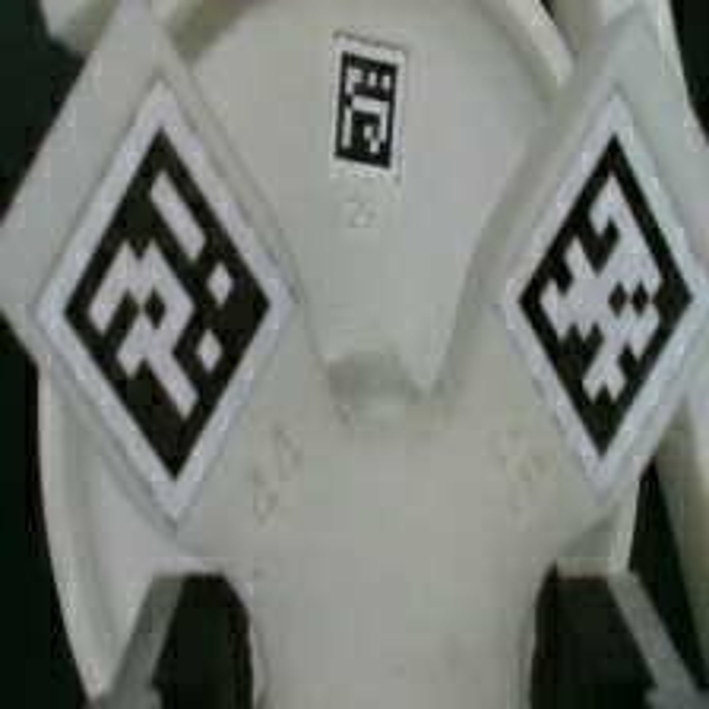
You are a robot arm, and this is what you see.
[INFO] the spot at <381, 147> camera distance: 17.8cm
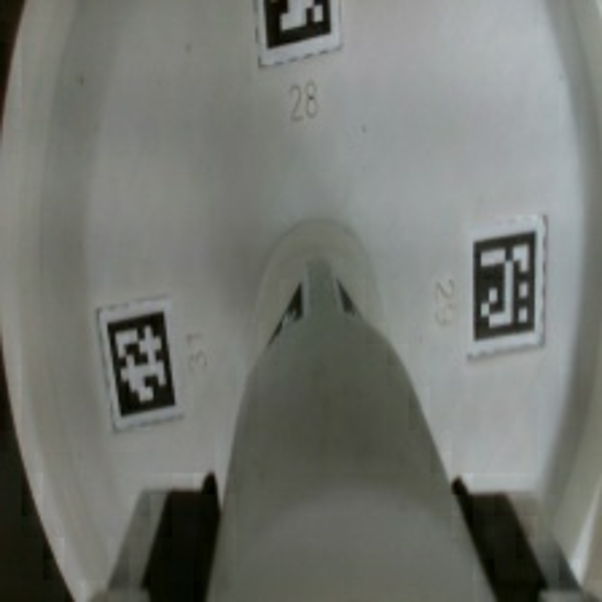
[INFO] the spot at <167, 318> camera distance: 14.9cm
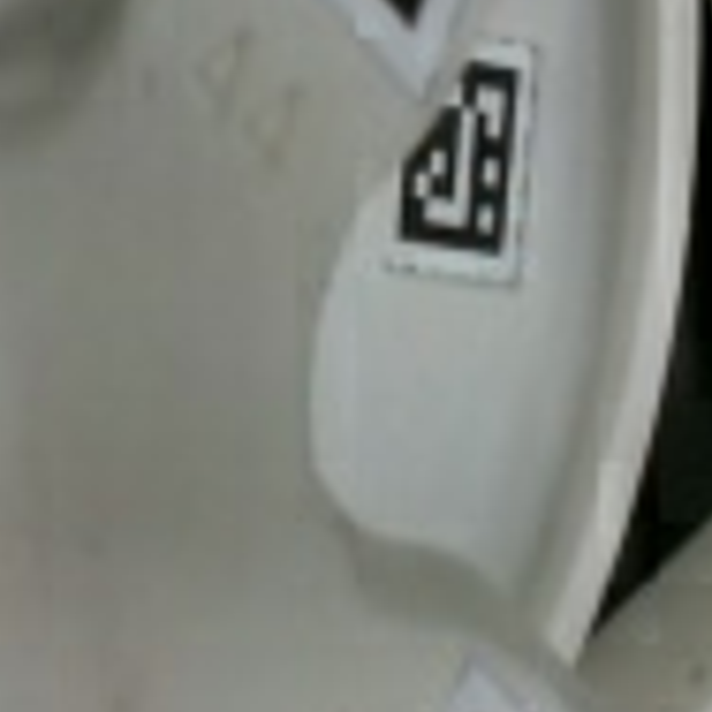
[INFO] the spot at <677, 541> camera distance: 24.3cm
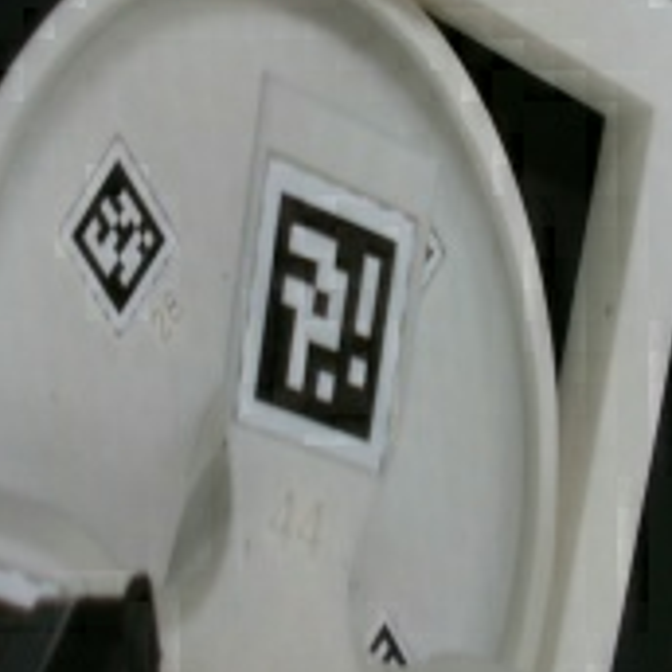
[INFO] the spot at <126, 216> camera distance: 20.2cm
